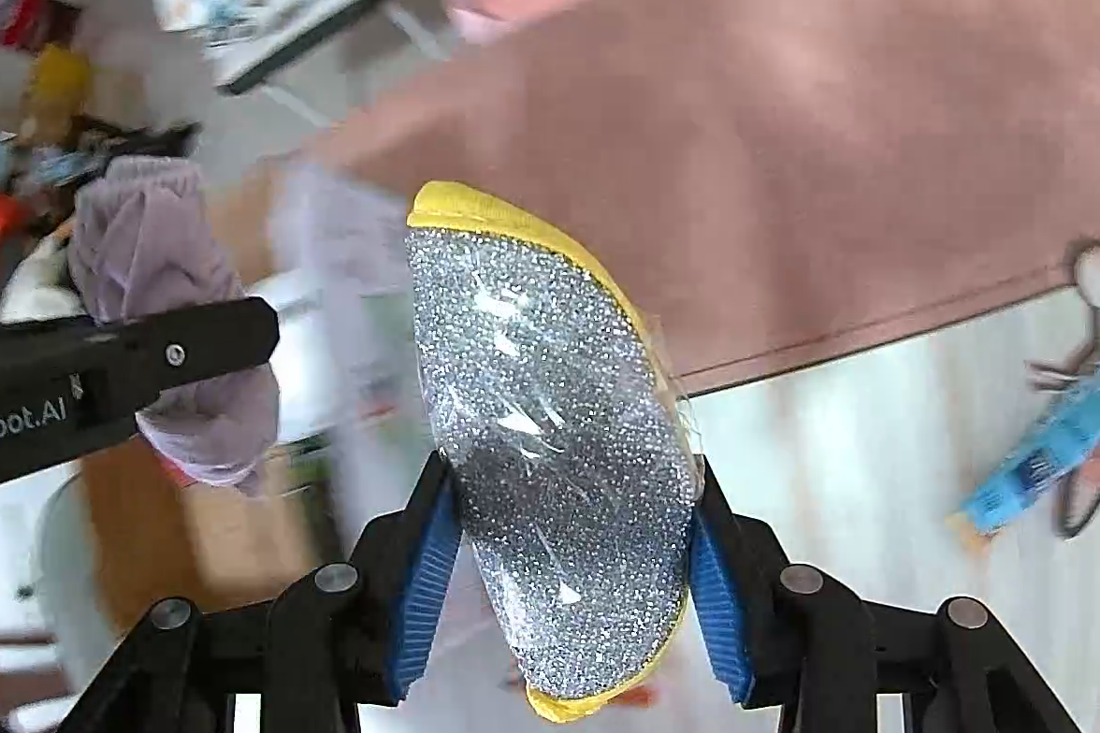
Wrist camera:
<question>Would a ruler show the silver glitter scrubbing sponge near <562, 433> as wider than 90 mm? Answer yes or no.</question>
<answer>No.</answer>
